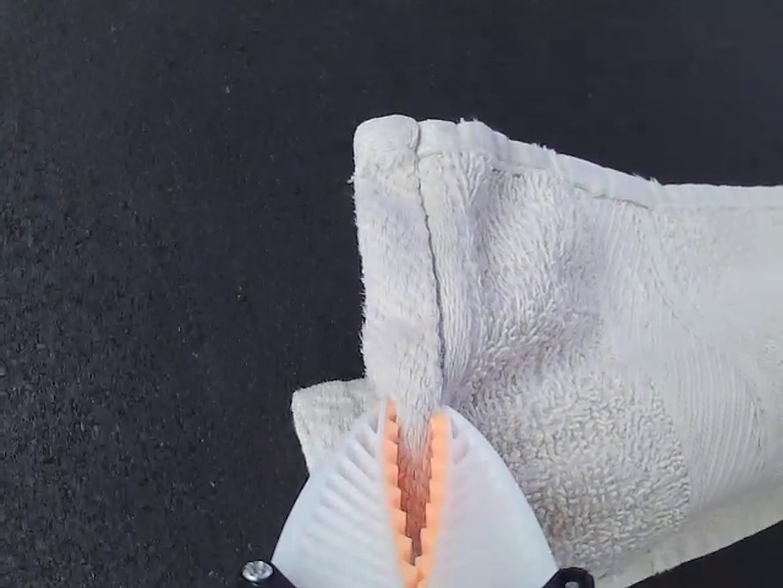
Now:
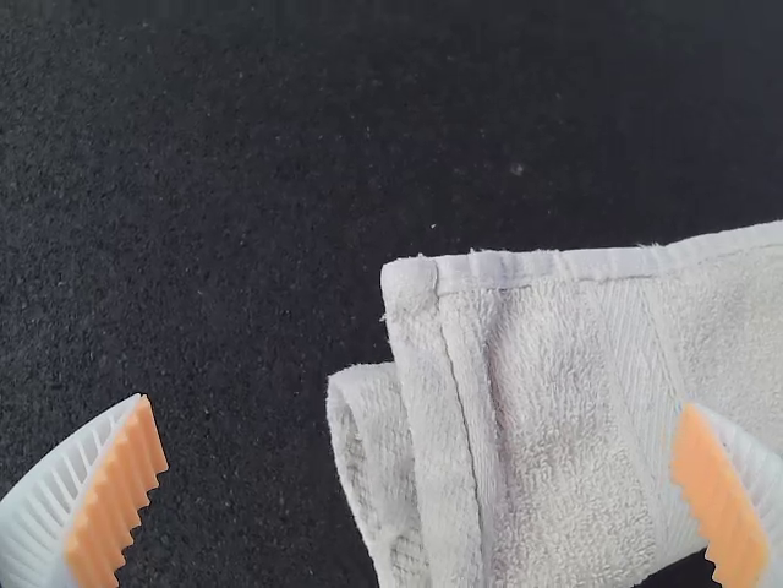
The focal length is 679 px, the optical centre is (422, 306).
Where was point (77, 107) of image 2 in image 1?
[39, 132]
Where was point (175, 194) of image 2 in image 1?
[157, 235]
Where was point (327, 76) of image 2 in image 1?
[326, 79]
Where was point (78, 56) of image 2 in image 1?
[38, 70]
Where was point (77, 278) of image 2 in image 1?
[57, 340]
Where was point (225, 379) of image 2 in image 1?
[231, 449]
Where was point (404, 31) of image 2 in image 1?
[415, 17]
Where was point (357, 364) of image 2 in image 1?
moved
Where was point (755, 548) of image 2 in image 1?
out of view
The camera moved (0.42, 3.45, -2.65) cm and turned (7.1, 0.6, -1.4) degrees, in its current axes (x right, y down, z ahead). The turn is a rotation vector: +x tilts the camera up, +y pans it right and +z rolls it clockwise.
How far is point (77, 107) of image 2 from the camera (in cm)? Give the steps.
Match in image 1: (39, 132)
Lens distortion: too large to triangulate
Estimated depth: about 19.4 cm
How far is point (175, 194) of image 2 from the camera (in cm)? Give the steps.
Match in image 1: (157, 235)
Lens distortion: too large to triangulate
Estimated depth: about 19.3 cm
